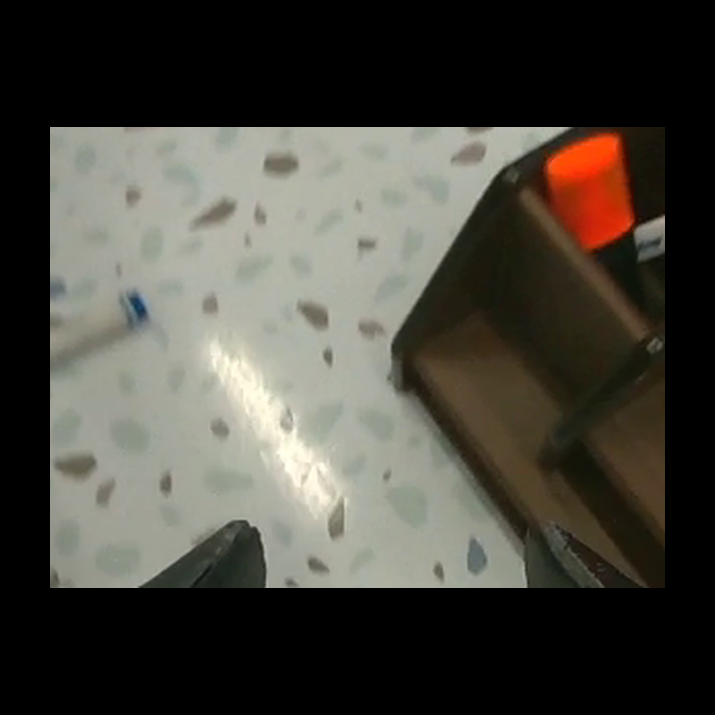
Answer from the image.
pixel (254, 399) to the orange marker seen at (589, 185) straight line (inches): 7.5
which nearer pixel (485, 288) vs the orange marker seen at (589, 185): orange marker seen at (589, 185)
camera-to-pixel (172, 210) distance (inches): 17.2
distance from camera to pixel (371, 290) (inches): 16.3
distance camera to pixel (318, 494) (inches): 14.6
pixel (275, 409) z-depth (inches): 15.3
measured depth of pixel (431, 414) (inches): 15.0
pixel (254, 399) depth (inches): 15.4
